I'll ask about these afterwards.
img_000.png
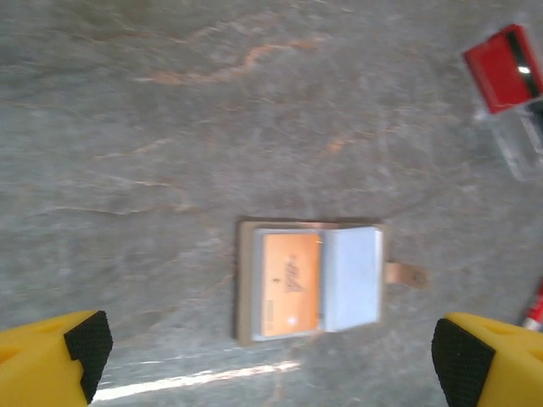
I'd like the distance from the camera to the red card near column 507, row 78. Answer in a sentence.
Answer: The scene depth at the red card near column 507, row 78 is 39 cm.
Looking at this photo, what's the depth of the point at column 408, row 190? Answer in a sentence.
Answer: Relative to the camera, the point at column 408, row 190 sits at a depth of 37 cm.
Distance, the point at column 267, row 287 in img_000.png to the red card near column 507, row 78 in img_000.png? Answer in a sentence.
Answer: The point at column 267, row 287 in img_000.png and the red card near column 507, row 78 in img_000.png are 38 cm apart.
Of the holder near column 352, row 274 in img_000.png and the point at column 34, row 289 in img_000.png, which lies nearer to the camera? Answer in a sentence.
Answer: Comparing how far the holder near column 352, row 274 in img_000.png and the point at column 34, row 289 in img_000.png are from the camera, the nearer is the point at column 34, row 289 in img_000.png.
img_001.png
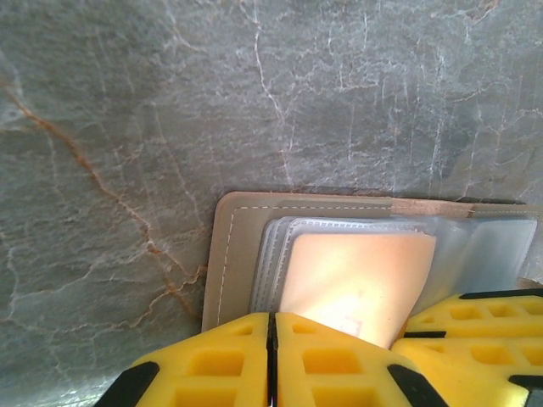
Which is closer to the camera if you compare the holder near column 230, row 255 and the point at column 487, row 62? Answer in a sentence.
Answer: Of the holder near column 230, row 255 and the point at column 487, row 62, the lower depth value goes to the holder near column 230, row 255.
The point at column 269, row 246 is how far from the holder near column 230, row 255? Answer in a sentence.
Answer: The vector from the holder near column 230, row 255 to the point at column 269, row 246 has a length of 1 cm.
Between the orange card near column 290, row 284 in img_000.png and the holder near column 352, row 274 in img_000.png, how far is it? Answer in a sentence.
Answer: The distance separating the holder near column 352, row 274 in img_000.png and the orange card near column 290, row 284 in img_000.png is roughly 7 cm.
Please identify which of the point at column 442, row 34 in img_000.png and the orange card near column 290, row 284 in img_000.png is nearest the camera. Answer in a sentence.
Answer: The nearer to the camera, of the point at column 442, row 34 in img_000.png and the orange card near column 290, row 284 in img_000.png, is the orange card near column 290, row 284 in img_000.png.
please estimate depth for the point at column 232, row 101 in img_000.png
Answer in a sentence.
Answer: The distance from the camera to the point at column 232, row 101 in img_000.png is 28 cm.
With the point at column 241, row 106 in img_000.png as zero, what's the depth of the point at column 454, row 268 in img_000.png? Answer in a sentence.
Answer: How much farther the point at column 454, row 268 in img_000.png is than the point at column 241, row 106 in img_000.png from the camera: 11 cm.
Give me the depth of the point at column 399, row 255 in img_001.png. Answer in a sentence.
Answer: The image puts the point at column 399, row 255 in img_001.png at a depth of 11 cm.
